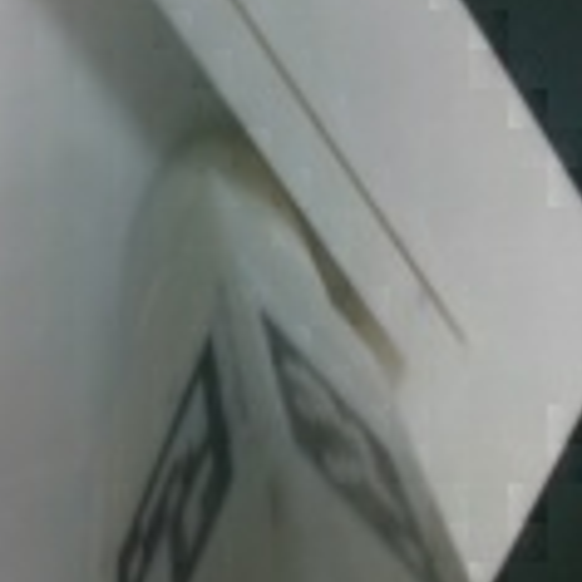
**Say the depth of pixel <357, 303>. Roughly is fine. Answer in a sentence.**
The distance between the camera and pixel <357, 303> comes out to 12 cm.

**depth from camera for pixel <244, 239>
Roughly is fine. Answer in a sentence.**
The z-distance from the camera to pixel <244, 239> is 11 cm.

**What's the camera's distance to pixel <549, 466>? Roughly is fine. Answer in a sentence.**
Pixel <549, 466> is at a depth of 13 cm.

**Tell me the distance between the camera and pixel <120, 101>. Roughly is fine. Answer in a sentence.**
The camera is separated from pixel <120, 101> by 13 cm.

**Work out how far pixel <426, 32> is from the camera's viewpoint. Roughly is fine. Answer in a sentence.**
Pixel <426, 32> is at a depth of 11 cm.

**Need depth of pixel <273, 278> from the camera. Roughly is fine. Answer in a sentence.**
As far as I can tell, pixel <273, 278> is 10 cm from the camera.

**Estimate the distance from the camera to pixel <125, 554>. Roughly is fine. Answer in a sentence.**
Measured from the camera, pixel <125, 554> is 9 cm away.

